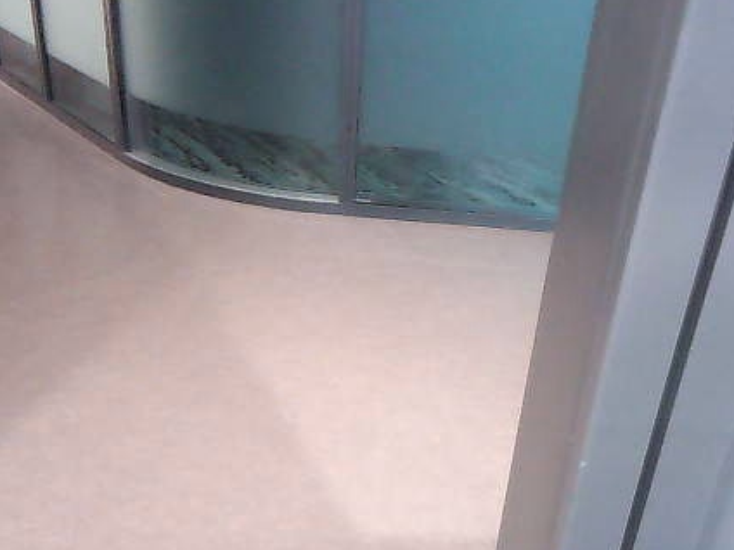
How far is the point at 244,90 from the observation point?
8.200 ft

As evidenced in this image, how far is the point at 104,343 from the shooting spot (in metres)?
1.802

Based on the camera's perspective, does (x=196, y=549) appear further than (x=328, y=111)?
No

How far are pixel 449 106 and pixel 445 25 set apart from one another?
0.239 metres

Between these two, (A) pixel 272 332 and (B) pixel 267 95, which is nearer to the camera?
(A) pixel 272 332

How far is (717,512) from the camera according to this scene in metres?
0.277

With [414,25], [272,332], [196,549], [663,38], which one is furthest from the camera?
[414,25]

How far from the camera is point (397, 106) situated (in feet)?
8.073

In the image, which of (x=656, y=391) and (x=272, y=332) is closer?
(x=656, y=391)

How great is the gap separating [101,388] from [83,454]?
0.213 meters

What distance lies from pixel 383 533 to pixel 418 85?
1.510 meters

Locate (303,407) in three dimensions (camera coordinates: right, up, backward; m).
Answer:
(-0.129, -0.273, -1.624)

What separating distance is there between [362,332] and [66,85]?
5.549ft

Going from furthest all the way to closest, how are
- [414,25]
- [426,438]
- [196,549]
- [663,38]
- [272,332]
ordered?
[414,25]
[272,332]
[426,438]
[196,549]
[663,38]

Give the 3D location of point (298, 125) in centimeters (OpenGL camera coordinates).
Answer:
(-20.9, 46.4, -252.3)

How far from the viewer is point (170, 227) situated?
7.879ft

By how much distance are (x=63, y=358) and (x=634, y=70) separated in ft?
5.512

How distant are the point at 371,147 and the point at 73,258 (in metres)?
0.929

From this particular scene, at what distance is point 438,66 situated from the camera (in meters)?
2.387

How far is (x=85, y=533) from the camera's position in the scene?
1284 mm

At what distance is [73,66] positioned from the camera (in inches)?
113.92

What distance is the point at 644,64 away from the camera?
0.224 m

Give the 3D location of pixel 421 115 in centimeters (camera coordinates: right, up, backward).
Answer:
(17.1, 49.6, -246.7)
